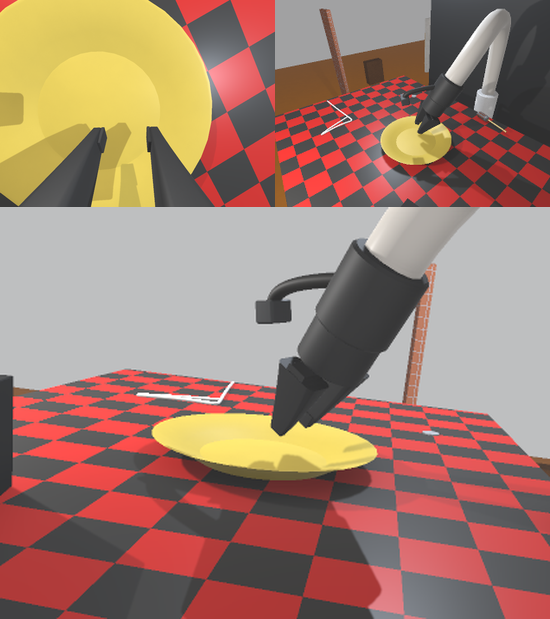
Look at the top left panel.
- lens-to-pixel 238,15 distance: 5.2 inches
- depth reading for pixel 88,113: 4.9 inches
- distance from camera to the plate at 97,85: 4.8 inches
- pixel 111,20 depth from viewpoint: 4.2 inches
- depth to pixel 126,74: 4.9 inches
